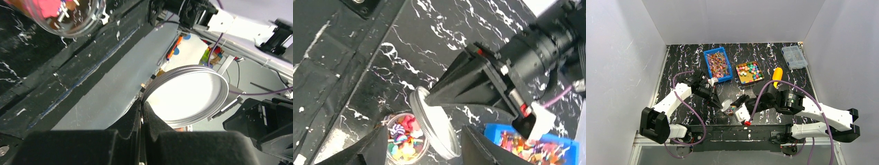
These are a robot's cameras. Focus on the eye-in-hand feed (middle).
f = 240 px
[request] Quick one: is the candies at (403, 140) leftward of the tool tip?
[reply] Yes.
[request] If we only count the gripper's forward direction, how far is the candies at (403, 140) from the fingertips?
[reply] About 12.5 centimeters.
